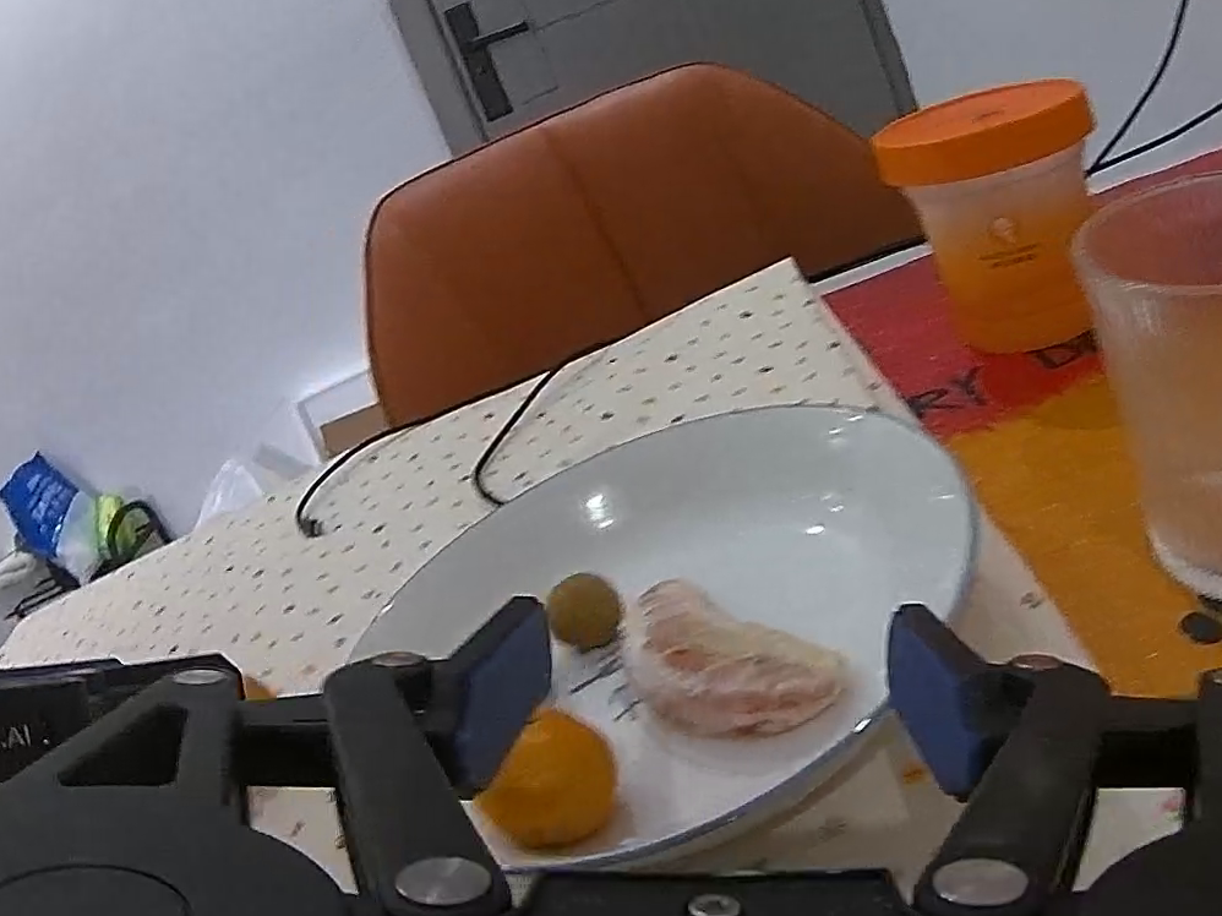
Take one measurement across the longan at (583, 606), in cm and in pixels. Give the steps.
Actual size ≈ 2.7 cm
Opposite edges: (575, 573), (594, 651)
Apparent size = √((594 − 575)² + (651 − 573)²) = 80 px
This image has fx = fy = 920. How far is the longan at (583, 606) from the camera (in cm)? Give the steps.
Depth = focal length × actual size / apparent size = 920 × 2.7 / 80 = 31.1 cm
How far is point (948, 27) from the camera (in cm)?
142.6
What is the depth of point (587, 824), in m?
0.210
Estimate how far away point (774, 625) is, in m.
0.278
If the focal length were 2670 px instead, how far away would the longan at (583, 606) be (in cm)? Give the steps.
Depth = focal length × actual size / apparent size = 2670 × 2.7 / 80 = 90.1 cm
